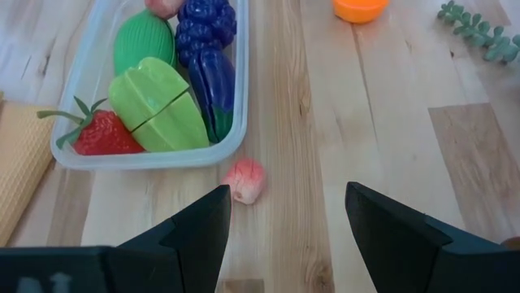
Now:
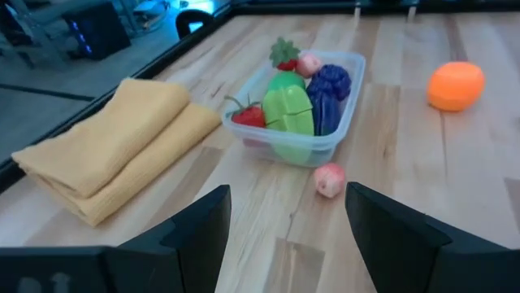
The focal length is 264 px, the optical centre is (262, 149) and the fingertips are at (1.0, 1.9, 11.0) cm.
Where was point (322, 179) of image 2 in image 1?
[235, 189]
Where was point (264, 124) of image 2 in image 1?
[127, 132]
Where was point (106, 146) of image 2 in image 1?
out of view
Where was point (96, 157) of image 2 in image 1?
out of view
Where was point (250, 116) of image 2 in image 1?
[98, 136]
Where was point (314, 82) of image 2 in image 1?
[182, 28]
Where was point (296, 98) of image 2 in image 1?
[159, 78]
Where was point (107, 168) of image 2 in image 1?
out of view
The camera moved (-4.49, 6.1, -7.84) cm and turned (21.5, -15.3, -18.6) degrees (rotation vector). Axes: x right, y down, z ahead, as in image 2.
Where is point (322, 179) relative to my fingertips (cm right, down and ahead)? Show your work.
In image 1: (235, 189)
Lens distortion: small
With the camera's turn undone = (235, 189) rotated by (-21.5, 15.3, 18.6) degrees = (276, 300)
Disparity in y = 300 - 179 = 121 px
Pixels from centre = 300 - 149 = 151 px
Depth = (focal length · move down - pixels from centre · move ahead) / disparity = (264 · 6.1 - 151 · (-7.84)) / 121 = (1610.4 - (-1183.84)) / 121 = 2794.24 / 121 = 23.1 cm
Right of the camera = (x - centre x) · depth / focal length = (322 - 262) · 23.1 / 264 = 5.2 cm
Down from the camera = (y - centre y) · depth / focal length = (179 - 149) · 23.1 / 264 = 2.6 cm
From the fingertips = (right, down, depth) - fingertips = (5.2, 2.6, 23.1) - (1.0, 1.9, 11.0) = (4.2, 0.7, 12.1) cm
If I closed now, would that point be between the fingertips? no
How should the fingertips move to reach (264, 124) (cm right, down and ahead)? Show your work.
In image 1: (127, 132)
Lens distortion: small
With the camera's turn undone = (127, 132) rotated by (-21.5, 15.3, 18.6) degrees = (201, 200)
Disparity in y = 200 - 124 = 76 px
Pixels from centre = 200 - 149 = 51 px
Depth = (focal length · move down - pixels from centre · move ahead) / disparity = (264 · 6.1 - 51 · (-7.84)) / 76 = (1610.4 - (-399.84)) / 76 = 2010.24 / 76 = 26.5 cm
Right of the camera = (x - centre x) · depth / focal length = (264 - 262) · 26.5 / 264 = 0.2 cm
Down from the camera = (y - centre y) · depth / focal length = (124 - 149) · 26.5 / 264 = -2.5 cm
From the fingertips = (right, down, depth) - fingertips = (0.2, -2.5, 26.5) - (1.0, 1.9, 11.0) = (-0.8, -4.4, 15.5) cm
If I closed now, would that point be between the fingertips? no
